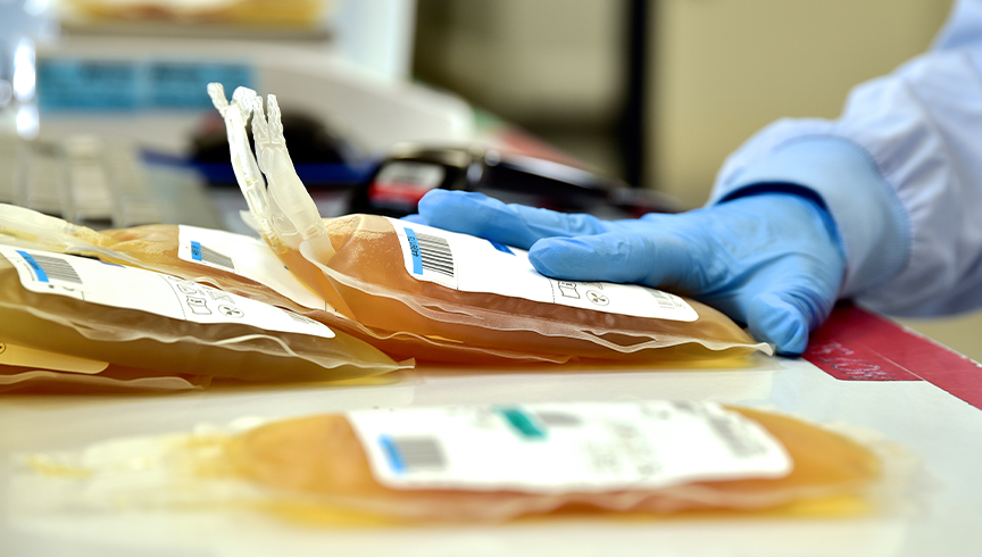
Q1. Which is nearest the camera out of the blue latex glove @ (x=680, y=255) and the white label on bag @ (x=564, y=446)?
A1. The white label on bag.

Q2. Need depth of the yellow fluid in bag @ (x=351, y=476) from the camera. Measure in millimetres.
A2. Approximately 254 mm.

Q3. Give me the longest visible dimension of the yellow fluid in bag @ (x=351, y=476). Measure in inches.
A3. Approximately 5.9 in.

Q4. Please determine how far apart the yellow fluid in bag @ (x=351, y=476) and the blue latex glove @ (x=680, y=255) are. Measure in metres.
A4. Approximately 0.175 m.

